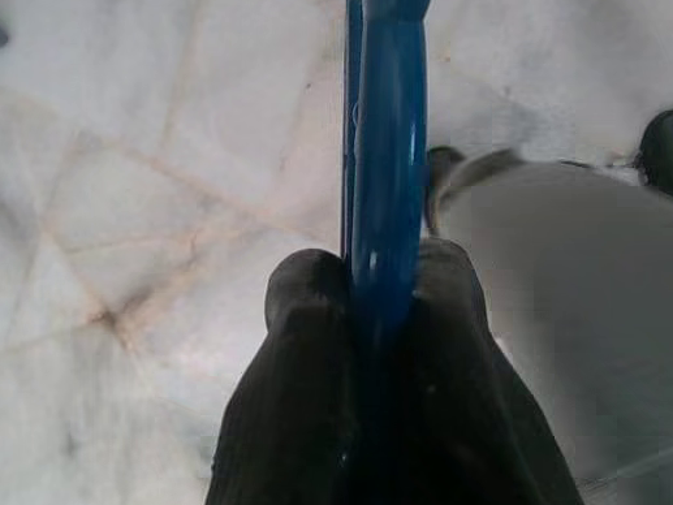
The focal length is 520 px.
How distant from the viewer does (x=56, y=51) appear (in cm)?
59.8

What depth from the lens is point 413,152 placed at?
6.5cm

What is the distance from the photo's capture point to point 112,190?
630 millimetres

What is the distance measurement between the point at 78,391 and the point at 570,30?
29.25 inches

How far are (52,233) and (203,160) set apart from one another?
222 millimetres

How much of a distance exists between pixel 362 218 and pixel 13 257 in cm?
73.0

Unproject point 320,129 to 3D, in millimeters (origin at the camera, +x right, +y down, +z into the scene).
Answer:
(-17, -138, 592)

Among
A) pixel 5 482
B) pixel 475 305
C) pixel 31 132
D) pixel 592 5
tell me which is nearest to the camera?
pixel 475 305

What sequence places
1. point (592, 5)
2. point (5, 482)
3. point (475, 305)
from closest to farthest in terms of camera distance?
point (475, 305), point (592, 5), point (5, 482)

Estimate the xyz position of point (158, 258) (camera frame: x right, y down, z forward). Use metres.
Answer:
(-0.219, 0.008, 0.644)

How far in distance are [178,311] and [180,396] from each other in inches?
4.62

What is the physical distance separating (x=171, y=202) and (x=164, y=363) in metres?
0.21

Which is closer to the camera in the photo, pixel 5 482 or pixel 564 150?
pixel 564 150

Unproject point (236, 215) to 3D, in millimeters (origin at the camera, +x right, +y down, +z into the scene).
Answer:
(-118, -43, 623)

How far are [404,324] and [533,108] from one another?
1.847ft

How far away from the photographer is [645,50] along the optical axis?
0.55 metres

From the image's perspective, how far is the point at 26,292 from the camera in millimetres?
676

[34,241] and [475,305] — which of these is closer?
[475,305]

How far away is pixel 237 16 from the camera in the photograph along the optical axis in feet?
1.88

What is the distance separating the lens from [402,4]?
2.47 inches

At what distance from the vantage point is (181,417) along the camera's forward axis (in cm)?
69.2

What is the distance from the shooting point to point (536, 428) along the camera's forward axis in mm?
61
